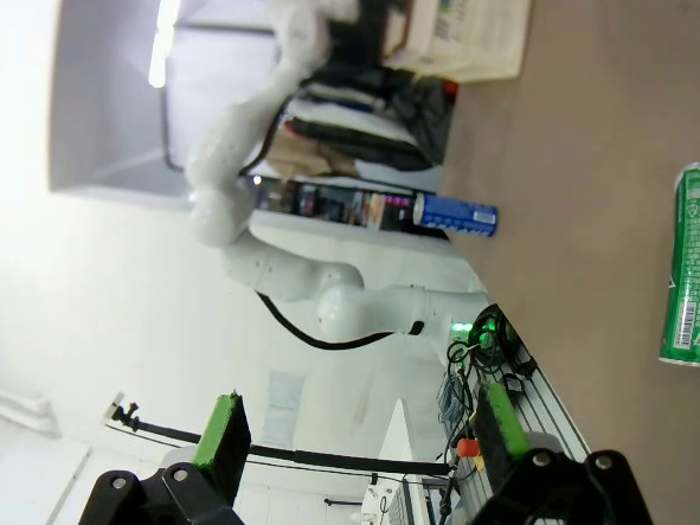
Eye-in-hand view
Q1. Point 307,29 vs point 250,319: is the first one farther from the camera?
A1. No

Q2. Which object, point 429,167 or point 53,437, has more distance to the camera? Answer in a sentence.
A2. The more distant is point 53,437.

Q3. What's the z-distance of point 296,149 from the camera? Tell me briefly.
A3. Around 5.4 feet.

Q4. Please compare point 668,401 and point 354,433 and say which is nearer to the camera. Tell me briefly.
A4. Point 668,401.

